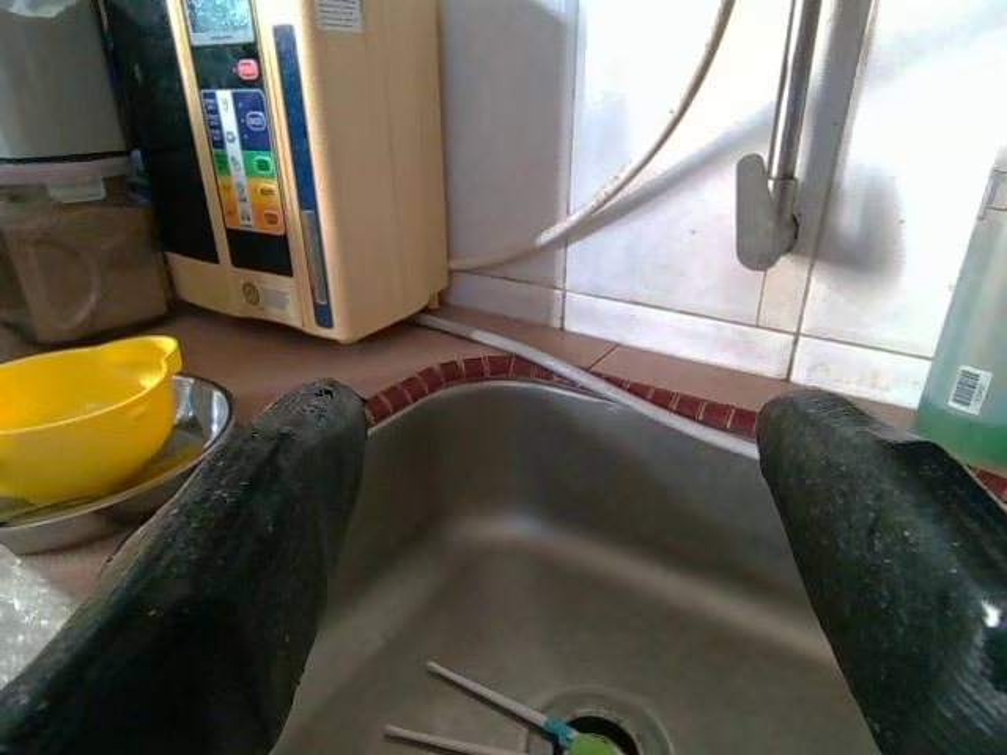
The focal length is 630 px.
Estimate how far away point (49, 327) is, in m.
0.495
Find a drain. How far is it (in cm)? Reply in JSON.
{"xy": [609, 714], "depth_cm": 39.8}
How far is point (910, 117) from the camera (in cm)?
37.4
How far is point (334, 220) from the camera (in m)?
0.439
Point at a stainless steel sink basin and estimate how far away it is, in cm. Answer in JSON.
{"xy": [554, 546], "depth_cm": 50.3}
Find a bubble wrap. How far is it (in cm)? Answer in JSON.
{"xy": [36, 609], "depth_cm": 22.7}
